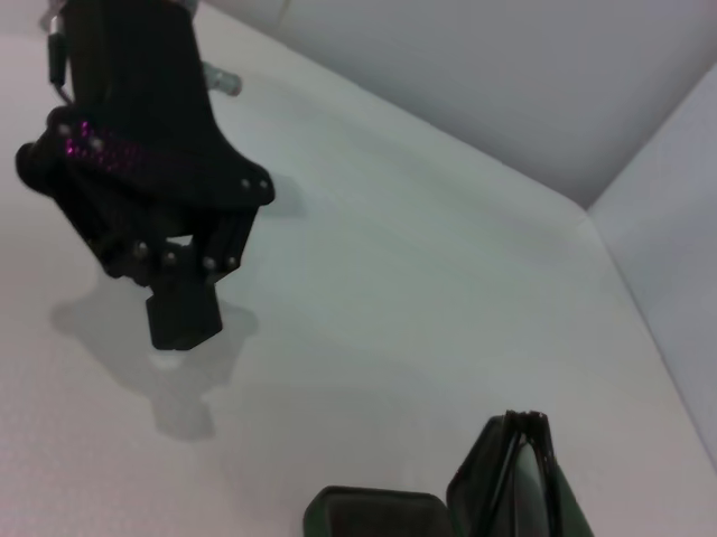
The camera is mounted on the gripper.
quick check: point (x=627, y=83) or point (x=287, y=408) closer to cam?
point (x=287, y=408)
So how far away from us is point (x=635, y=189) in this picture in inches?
30.9 inches
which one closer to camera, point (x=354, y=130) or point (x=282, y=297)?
point (x=282, y=297)
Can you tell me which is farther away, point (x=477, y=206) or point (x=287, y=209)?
point (x=477, y=206)
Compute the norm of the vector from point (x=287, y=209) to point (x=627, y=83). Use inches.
18.7 inches
